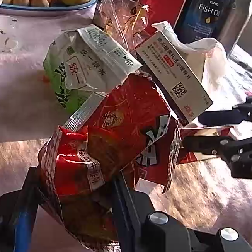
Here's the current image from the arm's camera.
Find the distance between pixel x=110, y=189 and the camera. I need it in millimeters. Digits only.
104
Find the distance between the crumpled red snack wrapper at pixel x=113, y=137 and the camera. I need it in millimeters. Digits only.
114
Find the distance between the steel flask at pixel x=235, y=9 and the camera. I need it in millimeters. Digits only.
427
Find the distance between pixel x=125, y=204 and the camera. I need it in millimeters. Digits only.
90
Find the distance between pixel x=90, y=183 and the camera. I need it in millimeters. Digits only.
101
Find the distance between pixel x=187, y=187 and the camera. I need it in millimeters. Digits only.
211
